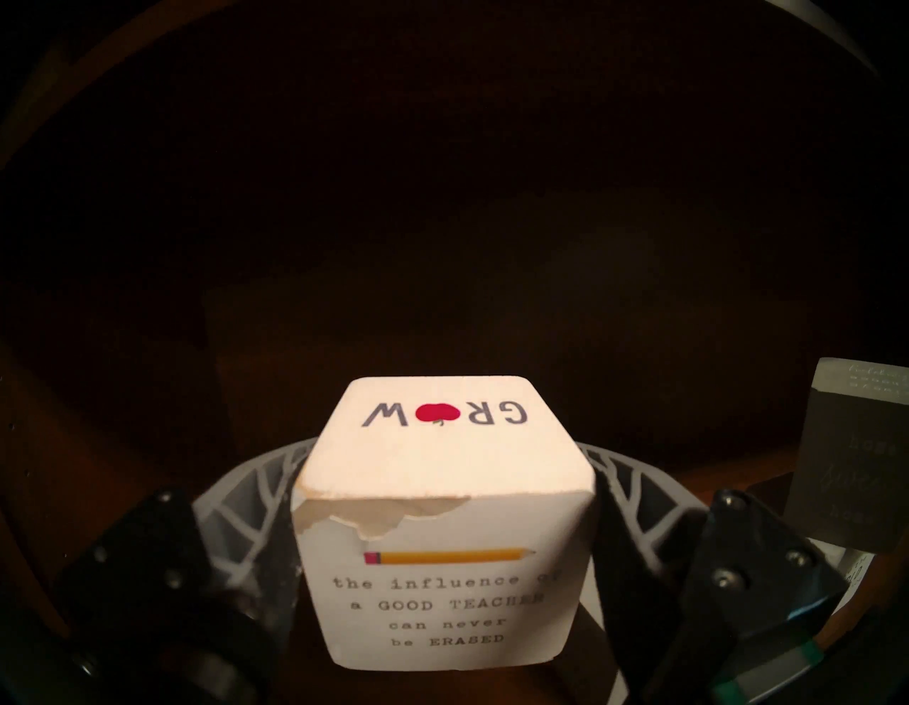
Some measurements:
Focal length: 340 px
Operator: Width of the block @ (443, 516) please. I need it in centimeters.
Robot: The span of the block @ (443, 516) from edge to edge is 7.0 cm.
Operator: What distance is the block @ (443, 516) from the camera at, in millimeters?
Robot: The range from the camera to the block @ (443, 516) is 75 mm.
